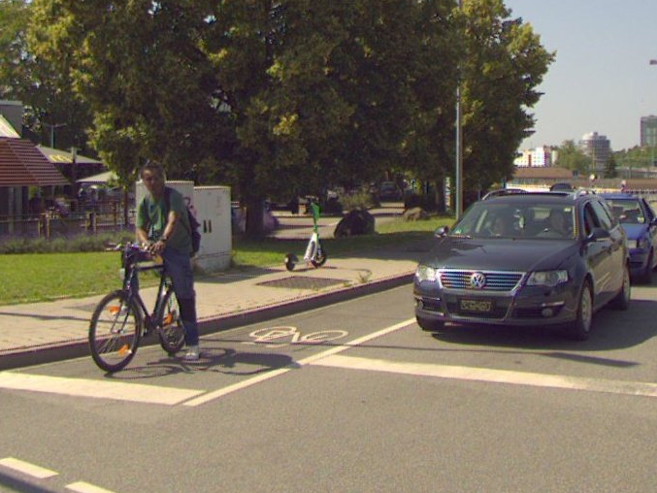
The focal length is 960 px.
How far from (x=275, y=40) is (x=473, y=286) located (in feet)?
39.7

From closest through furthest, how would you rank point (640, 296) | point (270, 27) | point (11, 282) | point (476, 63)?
point (11, 282) → point (640, 296) → point (270, 27) → point (476, 63)

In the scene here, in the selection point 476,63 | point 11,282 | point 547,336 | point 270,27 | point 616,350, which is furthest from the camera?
point 476,63

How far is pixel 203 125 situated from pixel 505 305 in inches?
454

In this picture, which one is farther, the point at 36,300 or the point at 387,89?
the point at 387,89

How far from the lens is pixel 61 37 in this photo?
66.7 ft

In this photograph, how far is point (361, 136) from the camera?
22.2 metres

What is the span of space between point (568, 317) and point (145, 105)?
1218 cm

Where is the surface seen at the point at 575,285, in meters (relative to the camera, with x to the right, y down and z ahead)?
(2.50, 0.37, 10.05)

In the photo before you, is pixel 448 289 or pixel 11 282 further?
pixel 11 282

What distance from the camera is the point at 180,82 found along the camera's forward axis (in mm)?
19085

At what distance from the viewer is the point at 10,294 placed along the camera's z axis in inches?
427

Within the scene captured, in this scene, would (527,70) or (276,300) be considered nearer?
(276,300)

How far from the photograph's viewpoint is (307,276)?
13.5m

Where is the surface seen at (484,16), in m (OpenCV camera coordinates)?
(6.32, -9.05, 39.11)

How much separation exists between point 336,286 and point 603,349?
16.6ft

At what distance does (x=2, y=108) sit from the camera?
3352 cm

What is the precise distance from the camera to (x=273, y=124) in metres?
18.8

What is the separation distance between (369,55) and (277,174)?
148 inches

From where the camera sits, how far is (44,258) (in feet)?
46.3

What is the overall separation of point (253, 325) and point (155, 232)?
2034 mm

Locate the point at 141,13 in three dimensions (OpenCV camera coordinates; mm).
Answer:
(-3870, -4616, 19123)

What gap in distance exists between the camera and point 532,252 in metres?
9.58
